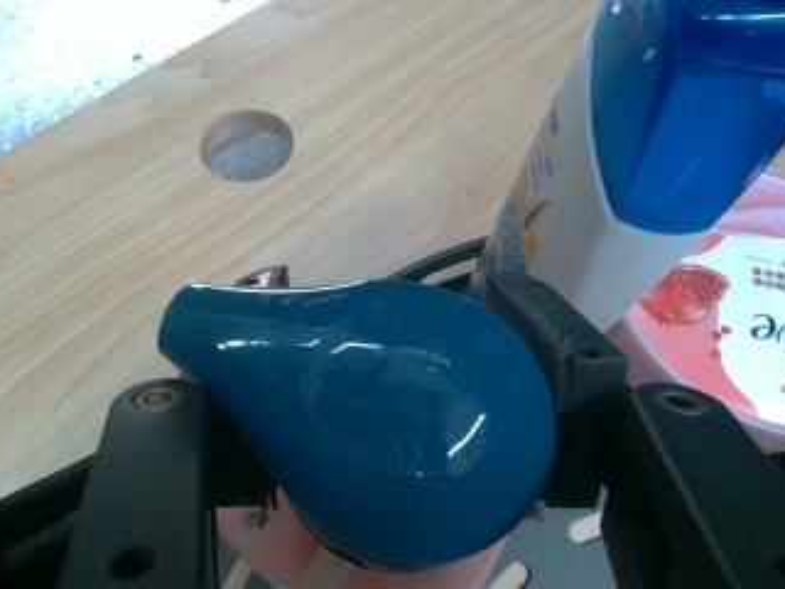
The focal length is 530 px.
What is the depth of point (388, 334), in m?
0.076
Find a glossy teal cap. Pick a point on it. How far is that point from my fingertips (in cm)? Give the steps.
Where the fingertips would meet: pixel (384, 330), depth ≈ 11.4 cm
Glossy teal cap: pixel (376, 386), depth ≈ 7.2 cm
Forward = object depth − fingertip depth = 7.2 − 11.4 = -4.2 cm
Right of the fingertips ≈ -0.4 cm
Down from the fingertips ≈ 0.5 cm
Distance = √(forward² + right² + down²) = √((-4.2)² + (-0.4)² + 0.5²) = 4.2 cm
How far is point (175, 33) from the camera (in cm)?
122.7
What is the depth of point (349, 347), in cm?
7.6
